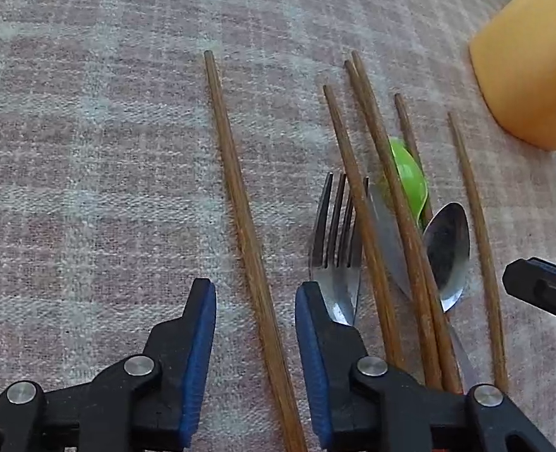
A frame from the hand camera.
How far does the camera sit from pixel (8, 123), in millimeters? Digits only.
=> 118
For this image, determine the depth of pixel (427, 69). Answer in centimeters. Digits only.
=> 23.2
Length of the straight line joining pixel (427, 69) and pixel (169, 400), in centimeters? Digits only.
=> 24.5
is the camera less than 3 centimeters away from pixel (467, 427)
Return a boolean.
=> False
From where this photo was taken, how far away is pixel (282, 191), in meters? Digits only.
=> 0.160
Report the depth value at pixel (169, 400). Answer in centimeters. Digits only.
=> 7.1
